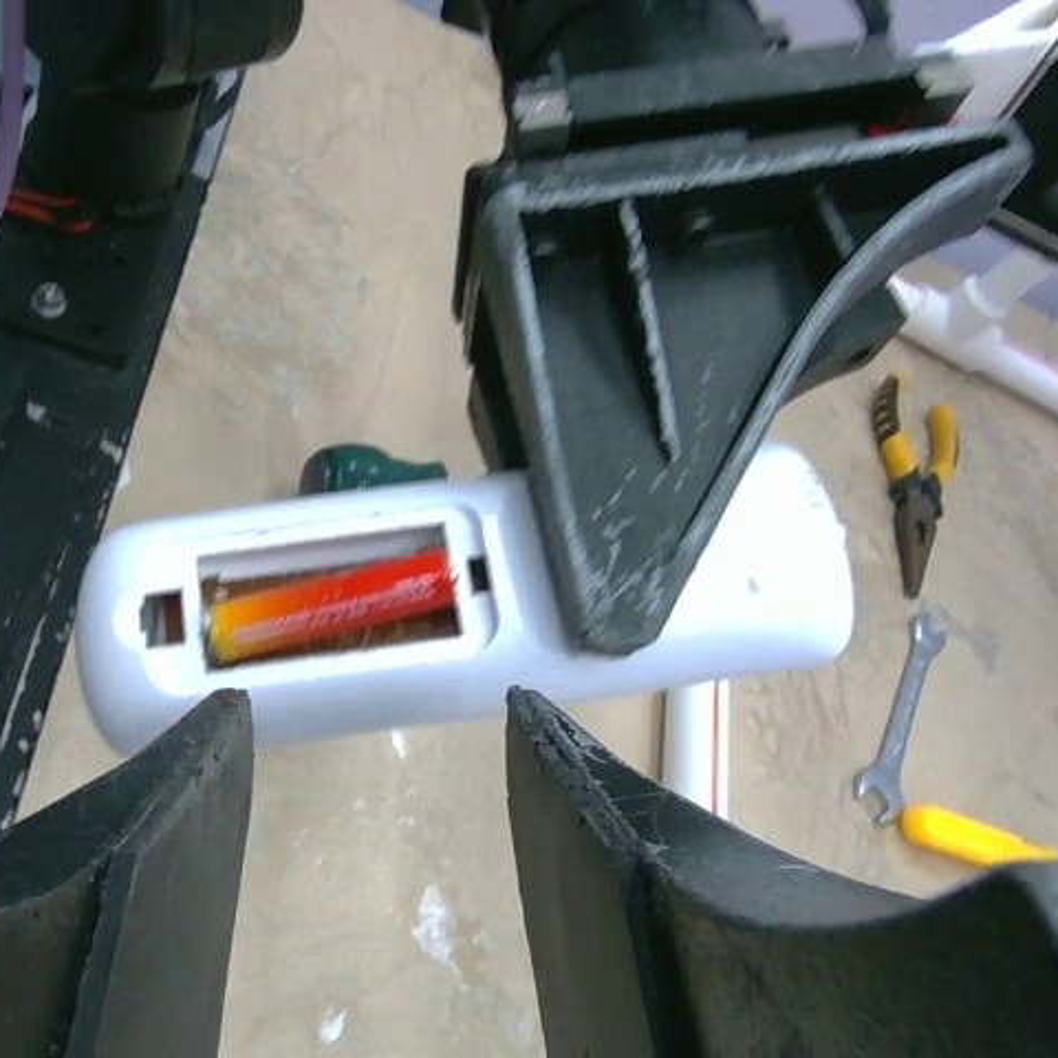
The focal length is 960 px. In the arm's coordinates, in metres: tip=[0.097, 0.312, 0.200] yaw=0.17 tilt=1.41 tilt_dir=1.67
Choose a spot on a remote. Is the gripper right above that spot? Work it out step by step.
Remote: at (457, 598)
Where the gripper would land: (162, 932)
Offset right in the picture ~ 0.014 m
Offset up in the picture ~ 0.024 m
Picture right, in the arm's axes = (cos(yaw), sin(yaw)) = (cos(0.17), sin(0.17)) = (0.986, 0.169)
Picture up, in the arm's axes = (-sin(yaw), cos(yaw)) = (-0.169, 0.986)
Move = offset right * picture right + offset up * picture up = 0.014 * (0.986, 0.169) + 0.024 * (-0.169, 0.986) = (0.010, 0.026) m
Target = tip + move = (0.097, 0.312) + (0.010, 0.026) = (0.107, 0.338) m
Distance to move = sqrt(0.010**2 + 0.026**2) = 0.028 m
Lined up (within 0.02 m)? 0.028 >= 0.02, so no
